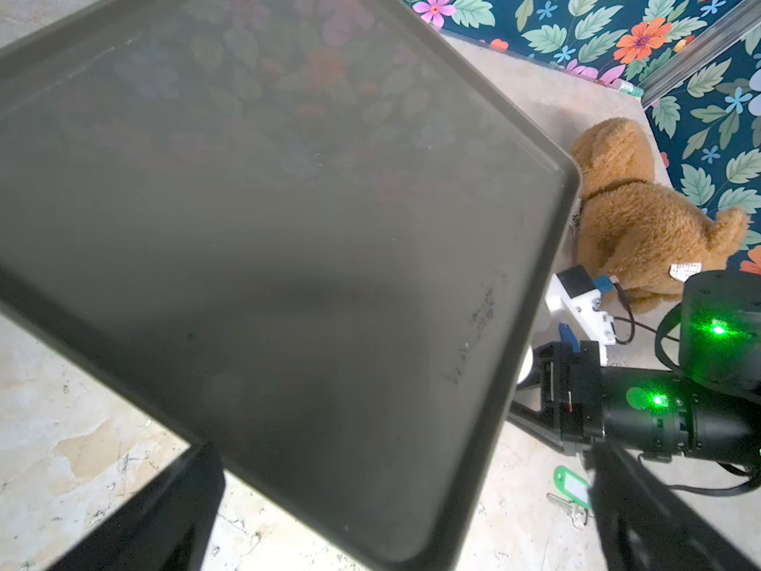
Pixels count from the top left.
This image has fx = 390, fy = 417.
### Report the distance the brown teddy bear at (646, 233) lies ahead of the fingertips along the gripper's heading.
31.6 centimetres

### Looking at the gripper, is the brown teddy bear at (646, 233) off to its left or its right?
right

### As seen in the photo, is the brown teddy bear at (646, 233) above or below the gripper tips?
above

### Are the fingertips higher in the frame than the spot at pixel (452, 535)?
yes

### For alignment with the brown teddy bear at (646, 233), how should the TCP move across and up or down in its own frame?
25.3 centimetres right, then 9.3 centimetres down

